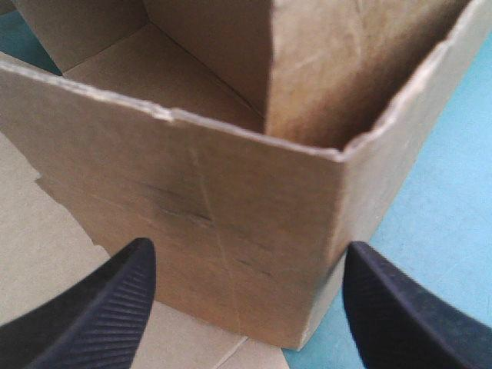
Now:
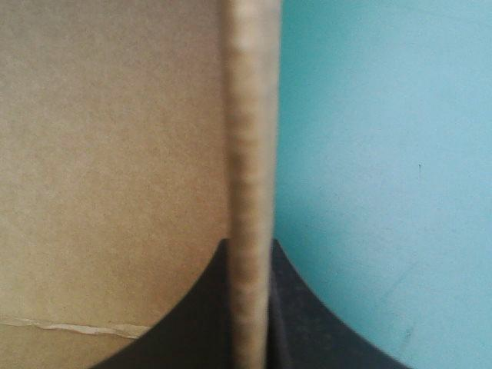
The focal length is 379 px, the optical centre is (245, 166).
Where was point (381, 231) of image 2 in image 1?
out of view
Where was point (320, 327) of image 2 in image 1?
on the gripper
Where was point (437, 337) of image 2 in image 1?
out of view
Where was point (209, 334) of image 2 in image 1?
on the gripper
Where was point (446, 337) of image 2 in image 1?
out of view
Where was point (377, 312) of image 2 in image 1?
out of view
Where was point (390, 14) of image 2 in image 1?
out of view
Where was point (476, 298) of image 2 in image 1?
out of view
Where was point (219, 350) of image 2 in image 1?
on the gripper
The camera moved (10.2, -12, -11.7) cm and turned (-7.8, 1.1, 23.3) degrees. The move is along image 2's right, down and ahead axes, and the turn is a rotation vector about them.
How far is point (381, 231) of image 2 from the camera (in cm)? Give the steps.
Same point in image 1: out of view, so can't triangulate
Depth ≈ 34.9 cm
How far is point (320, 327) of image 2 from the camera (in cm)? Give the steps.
Same point in image 1: it moves with the camera, so can't triangulate
Depth ≈ 7.3 cm
